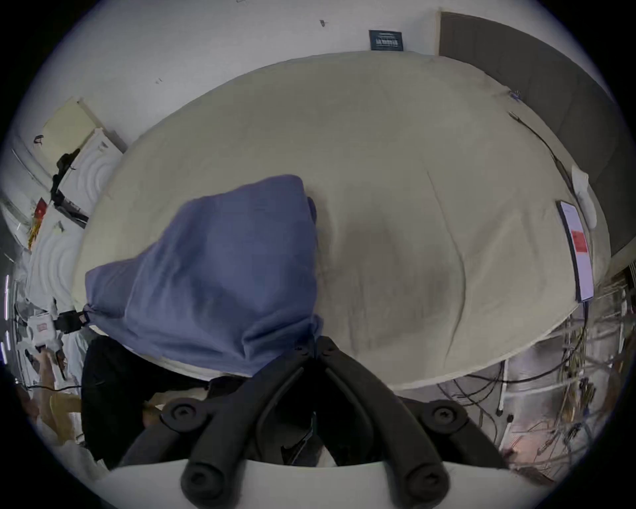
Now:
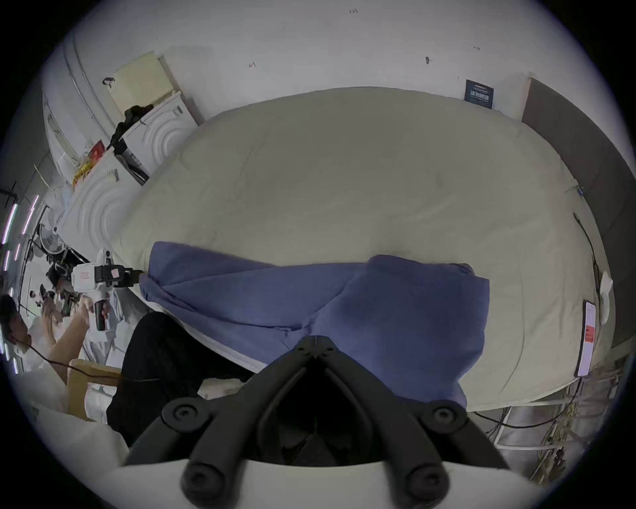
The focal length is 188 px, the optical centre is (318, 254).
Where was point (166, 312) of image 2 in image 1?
[107, 333]
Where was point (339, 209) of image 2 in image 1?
[196, 182]
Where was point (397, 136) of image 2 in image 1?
[272, 94]
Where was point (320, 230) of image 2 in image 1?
[179, 207]
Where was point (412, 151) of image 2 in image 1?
[282, 101]
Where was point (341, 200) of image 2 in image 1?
[199, 173]
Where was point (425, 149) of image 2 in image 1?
[297, 94]
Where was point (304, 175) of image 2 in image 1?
[178, 164]
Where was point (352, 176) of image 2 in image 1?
[214, 147]
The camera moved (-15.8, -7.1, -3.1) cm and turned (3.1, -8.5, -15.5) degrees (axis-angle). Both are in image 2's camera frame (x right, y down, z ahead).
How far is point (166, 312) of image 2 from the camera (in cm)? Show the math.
In image 1: (107, 333)
Lens distortion: too large to triangulate
Depth by eye ≈ 33.8 cm
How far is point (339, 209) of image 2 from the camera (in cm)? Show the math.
In image 1: (196, 182)
Lens distortion: too large to triangulate
Depth by eye ≈ 31.1 cm
